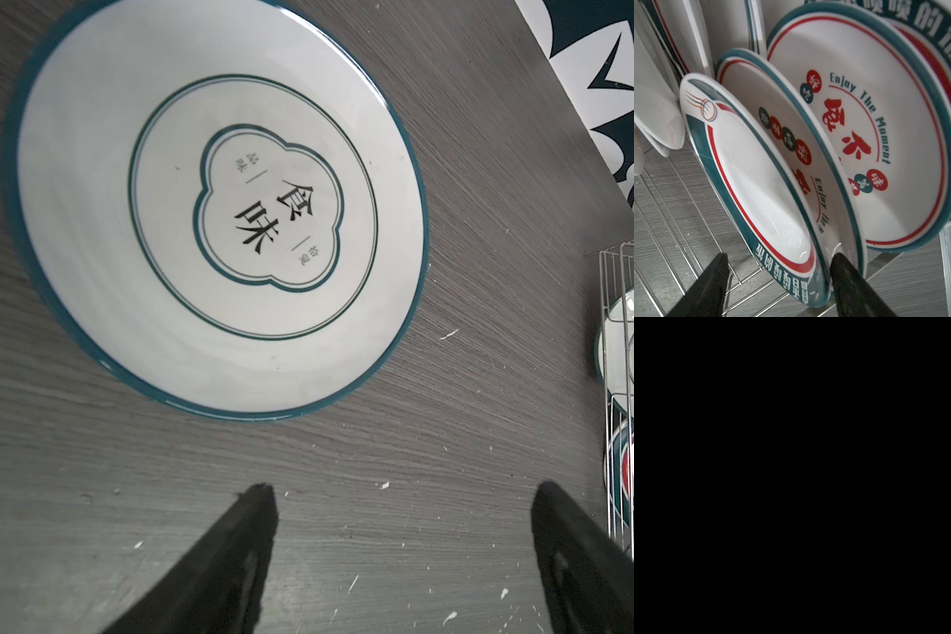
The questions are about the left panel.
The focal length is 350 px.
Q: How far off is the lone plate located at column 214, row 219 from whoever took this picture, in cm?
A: The camera is 18.8 cm from the lone plate located at column 214, row 219.
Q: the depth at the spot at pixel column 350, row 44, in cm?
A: Maybe 23.0 cm.
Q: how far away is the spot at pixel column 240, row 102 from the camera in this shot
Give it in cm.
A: About 18.5 cm from the camera.
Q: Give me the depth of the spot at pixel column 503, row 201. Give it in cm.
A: The camera is 30.9 cm from the spot at pixel column 503, row 201.
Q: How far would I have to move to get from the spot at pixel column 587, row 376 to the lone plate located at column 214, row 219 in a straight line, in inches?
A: Around 17.8 in.
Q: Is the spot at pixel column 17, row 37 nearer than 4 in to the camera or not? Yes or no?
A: No.
